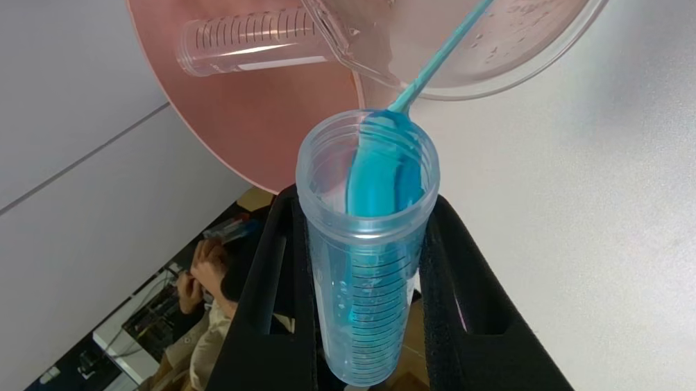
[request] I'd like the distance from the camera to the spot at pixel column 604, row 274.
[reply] roughly 26.1 centimeters
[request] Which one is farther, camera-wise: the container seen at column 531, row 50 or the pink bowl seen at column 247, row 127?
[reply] the pink bowl
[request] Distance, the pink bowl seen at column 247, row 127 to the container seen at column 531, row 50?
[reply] roughly 20.6 centimeters
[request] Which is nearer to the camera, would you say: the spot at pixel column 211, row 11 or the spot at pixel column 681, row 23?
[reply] the spot at pixel column 681, row 23
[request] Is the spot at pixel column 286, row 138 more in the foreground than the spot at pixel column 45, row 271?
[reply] yes
